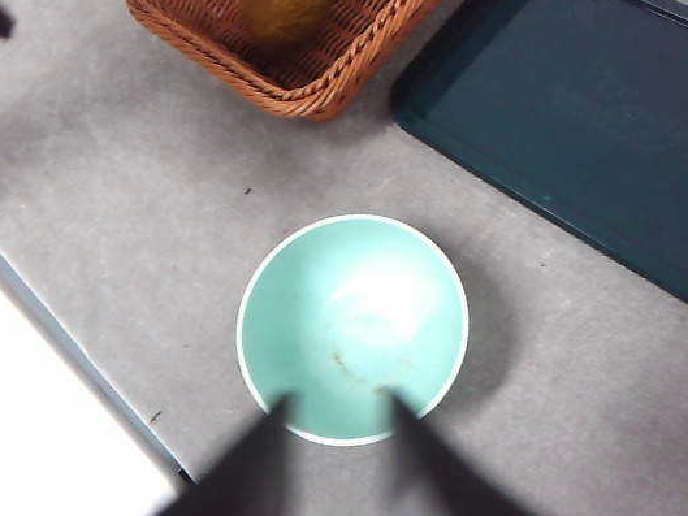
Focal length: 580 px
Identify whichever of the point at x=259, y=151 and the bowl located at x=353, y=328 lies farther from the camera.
point at x=259, y=151
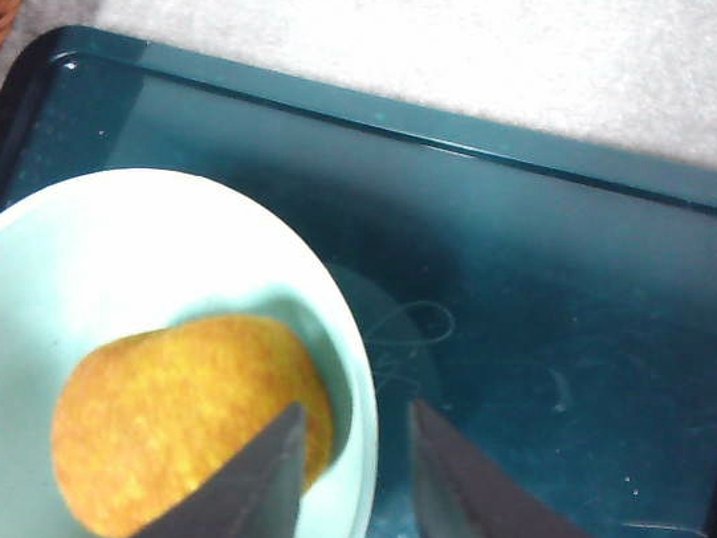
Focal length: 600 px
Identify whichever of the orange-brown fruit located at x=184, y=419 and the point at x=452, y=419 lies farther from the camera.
point at x=452, y=419
